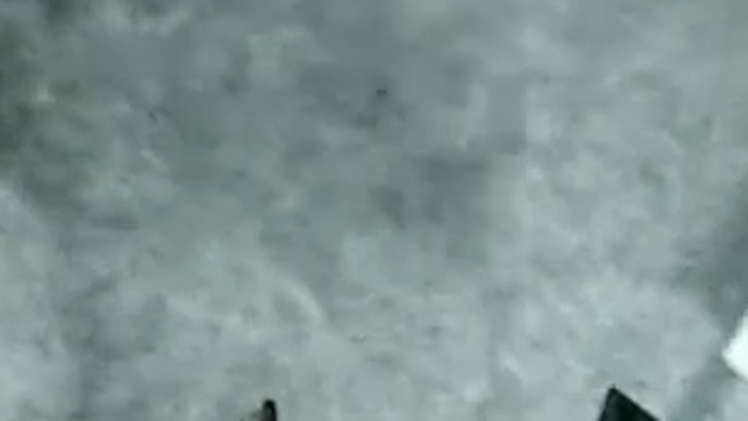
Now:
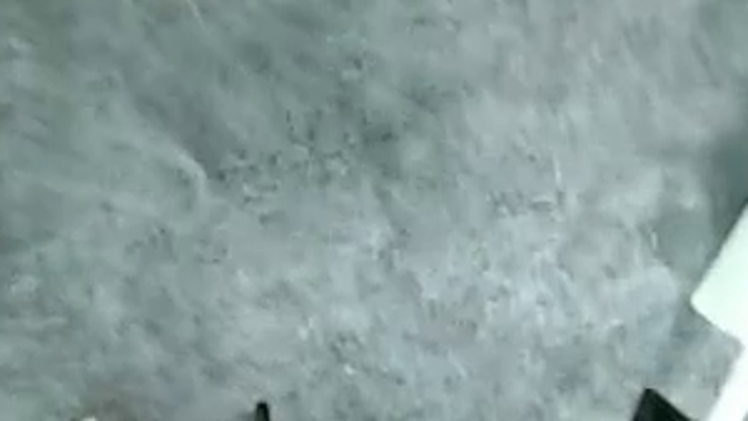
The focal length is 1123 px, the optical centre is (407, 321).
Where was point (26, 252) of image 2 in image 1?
[124, 362]
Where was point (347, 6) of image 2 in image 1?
[485, 168]
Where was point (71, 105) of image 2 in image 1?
[197, 227]
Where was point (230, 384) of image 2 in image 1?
out of view
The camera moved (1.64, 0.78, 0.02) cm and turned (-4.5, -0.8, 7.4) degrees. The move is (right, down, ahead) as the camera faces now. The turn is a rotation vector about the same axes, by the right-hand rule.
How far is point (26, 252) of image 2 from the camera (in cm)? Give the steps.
Same point in image 1: (124, 362)
Lens distortion: small
With the camera's turn undone = (124, 362) rotated by (4.5, 0.8, -7.4) degrees = (143, 309)
Shift in x = 143 - 26 = 117 px
Pixels from centre = 143 - 407 = -264 px
Depth = (focal length · move right - pixels from centre · move ahead) / shift = (1123 · 1.64 - (-264) · 0.02) / 117 = (1841.72 - (-5.28)) / 117 = 1847 / 117 = 15.8 cm
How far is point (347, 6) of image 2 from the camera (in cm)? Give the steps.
Same point in image 1: (485, 168)
Lens distortion: small
With the camera's turn undone = (485, 168) rotated by (4.5, 0.8, -7.4) degrees = (476, 67)
Shift in x = 476 - 347 = 129 px
Pixels from centre = 476 - 407 = 69 px
Depth = (focal length · move right - pixels from centre · move ahead) / shift = (1123 · 1.64 - 69 · 0.02) / 129 = (1841.72 - 1.38) / 129 = 1840.34 / 129 = 14.3 cm
